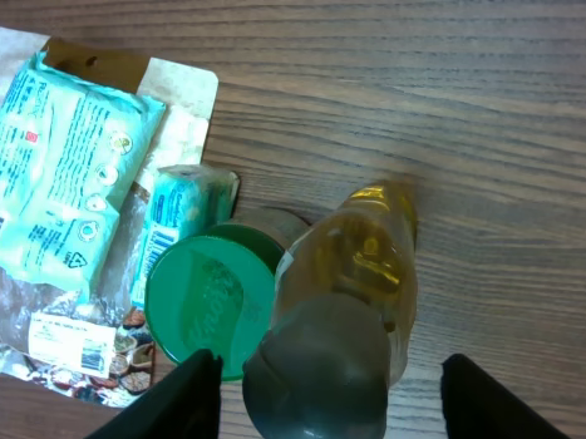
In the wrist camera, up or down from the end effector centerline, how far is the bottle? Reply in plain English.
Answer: In the eye-in-hand camera, the up/down gap between the gripper's aim and the bottle is 0.013 metres up.
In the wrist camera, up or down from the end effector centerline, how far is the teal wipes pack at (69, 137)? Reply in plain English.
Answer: In the eye-in-hand camera, the up/down gap between the gripper's aim and the teal wipes pack at (69, 137) is 0.023 metres up.
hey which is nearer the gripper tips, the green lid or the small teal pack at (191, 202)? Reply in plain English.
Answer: The fingertips lie closer to one of the green lid and the small teal pack at (191, 202): the green lid.
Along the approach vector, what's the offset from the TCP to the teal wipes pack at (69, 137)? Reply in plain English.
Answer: For the fingertips to be even with the teal wipes pack at (69, 137), the arm must advance 0.147 metres.
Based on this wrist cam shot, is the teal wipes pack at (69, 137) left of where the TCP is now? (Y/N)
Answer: Y
